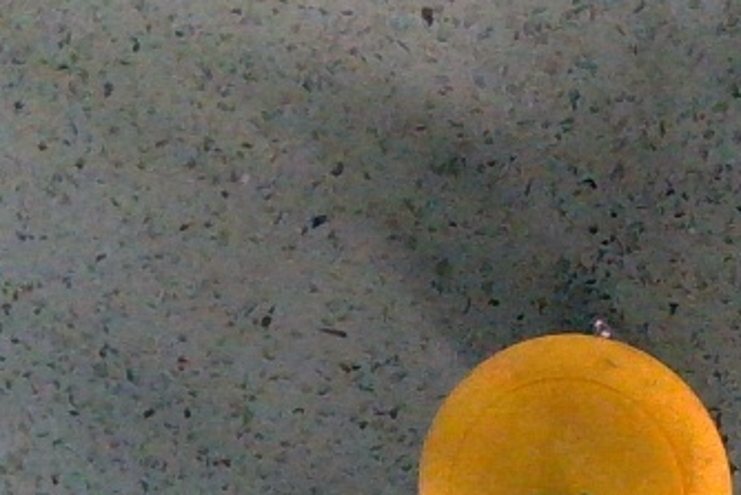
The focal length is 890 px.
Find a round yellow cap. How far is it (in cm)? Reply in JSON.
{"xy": [573, 425], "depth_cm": 10.4}
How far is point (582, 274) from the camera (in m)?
0.180
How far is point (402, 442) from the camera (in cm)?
18.6
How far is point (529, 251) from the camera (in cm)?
18.2
